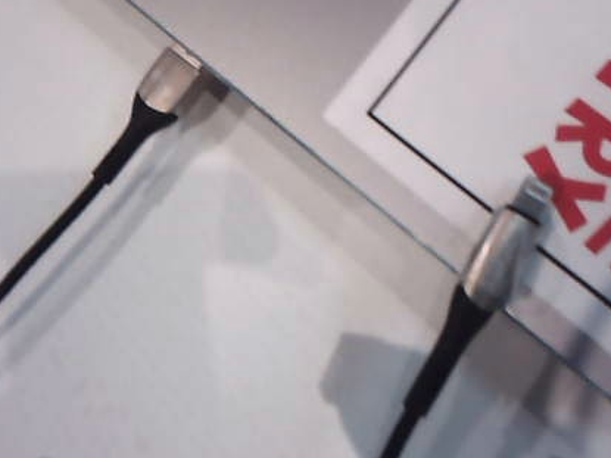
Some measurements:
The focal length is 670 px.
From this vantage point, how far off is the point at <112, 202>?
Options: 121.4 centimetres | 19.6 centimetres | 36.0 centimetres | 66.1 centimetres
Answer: 19.6 centimetres
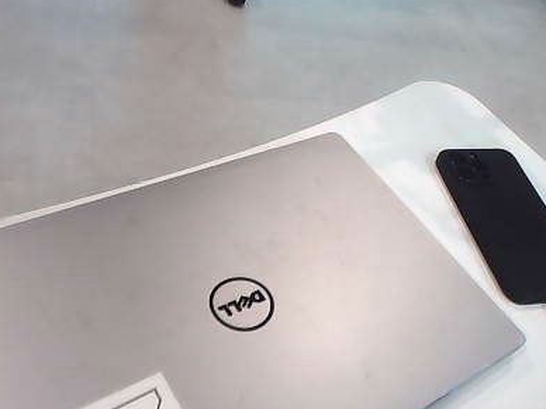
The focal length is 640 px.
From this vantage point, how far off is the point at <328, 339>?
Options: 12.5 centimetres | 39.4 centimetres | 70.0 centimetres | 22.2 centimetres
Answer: 39.4 centimetres
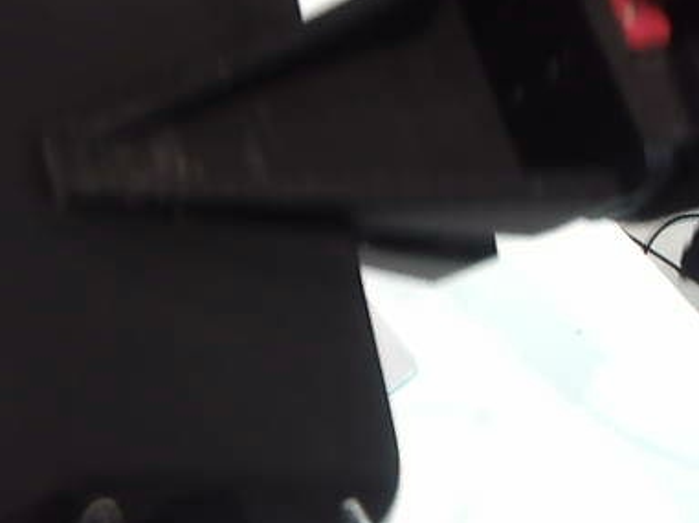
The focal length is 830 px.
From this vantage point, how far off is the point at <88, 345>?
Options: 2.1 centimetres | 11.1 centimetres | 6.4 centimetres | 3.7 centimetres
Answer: 11.1 centimetres
